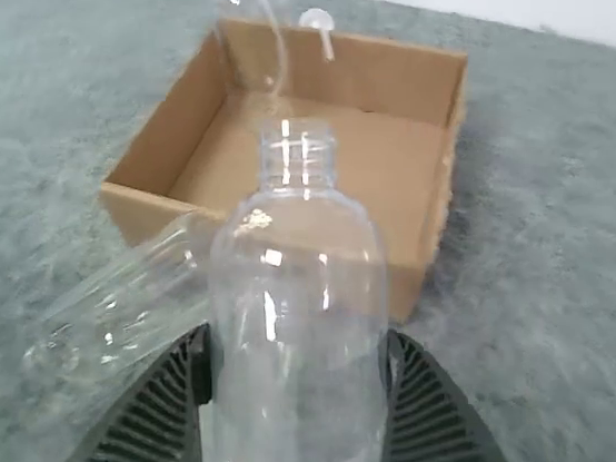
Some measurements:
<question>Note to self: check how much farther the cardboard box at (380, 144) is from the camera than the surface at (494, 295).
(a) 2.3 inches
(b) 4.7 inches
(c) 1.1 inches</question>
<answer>(a)</answer>
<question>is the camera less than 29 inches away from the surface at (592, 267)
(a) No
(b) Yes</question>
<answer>(b)</answer>
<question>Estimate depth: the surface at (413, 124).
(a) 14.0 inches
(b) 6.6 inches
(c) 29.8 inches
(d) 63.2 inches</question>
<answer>(a)</answer>
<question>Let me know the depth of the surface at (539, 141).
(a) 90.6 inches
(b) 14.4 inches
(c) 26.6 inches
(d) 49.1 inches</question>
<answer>(b)</answer>
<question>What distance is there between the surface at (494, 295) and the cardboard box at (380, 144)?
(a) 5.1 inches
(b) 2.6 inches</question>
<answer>(a)</answer>
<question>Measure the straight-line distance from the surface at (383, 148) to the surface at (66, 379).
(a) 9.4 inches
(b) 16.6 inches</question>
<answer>(a)</answer>
